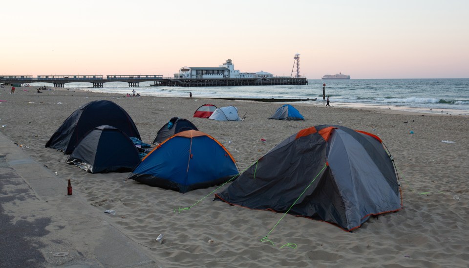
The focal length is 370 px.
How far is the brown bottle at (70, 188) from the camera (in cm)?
707.8
